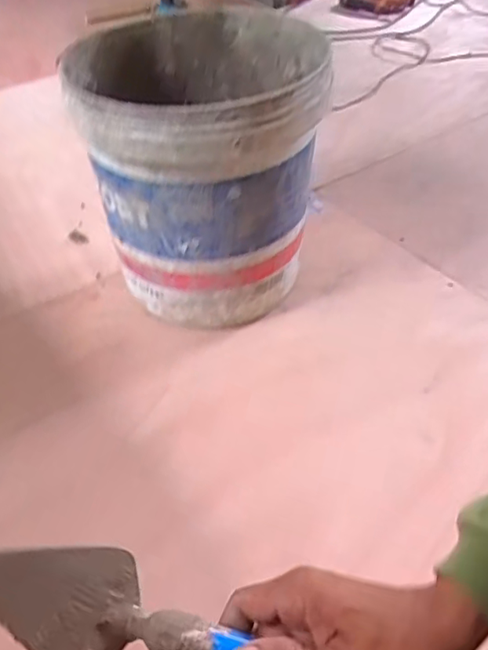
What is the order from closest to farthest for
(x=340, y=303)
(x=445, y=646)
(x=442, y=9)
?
(x=445, y=646), (x=340, y=303), (x=442, y=9)

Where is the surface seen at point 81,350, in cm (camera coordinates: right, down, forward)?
(-21.9, 3.5, 75.0)

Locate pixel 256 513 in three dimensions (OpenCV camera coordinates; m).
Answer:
(0.012, 0.193, 0.575)

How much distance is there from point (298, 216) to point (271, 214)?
59 mm

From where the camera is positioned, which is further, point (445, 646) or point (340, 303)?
point (340, 303)

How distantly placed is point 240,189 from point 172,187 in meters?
0.07

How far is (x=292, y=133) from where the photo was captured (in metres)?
0.58

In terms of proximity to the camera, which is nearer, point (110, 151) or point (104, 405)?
point (110, 151)

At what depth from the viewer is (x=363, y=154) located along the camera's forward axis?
3.534ft

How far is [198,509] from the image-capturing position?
572 millimetres

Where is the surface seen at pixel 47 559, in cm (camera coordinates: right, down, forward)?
(-12.6, 15.1, 35.5)

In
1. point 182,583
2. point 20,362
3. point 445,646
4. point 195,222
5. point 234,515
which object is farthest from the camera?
point 20,362

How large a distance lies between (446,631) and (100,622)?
0.20m

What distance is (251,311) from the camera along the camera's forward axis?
77.0 cm

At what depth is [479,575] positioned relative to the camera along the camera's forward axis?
31.4cm

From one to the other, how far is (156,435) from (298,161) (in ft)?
1.14

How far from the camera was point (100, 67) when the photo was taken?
0.72 m

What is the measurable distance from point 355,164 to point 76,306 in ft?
1.90

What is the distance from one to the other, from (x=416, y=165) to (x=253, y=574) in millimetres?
782

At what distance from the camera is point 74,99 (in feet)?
1.89

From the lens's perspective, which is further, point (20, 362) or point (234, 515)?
point (20, 362)

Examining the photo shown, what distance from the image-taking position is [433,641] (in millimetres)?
298

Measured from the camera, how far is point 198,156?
0.57 m
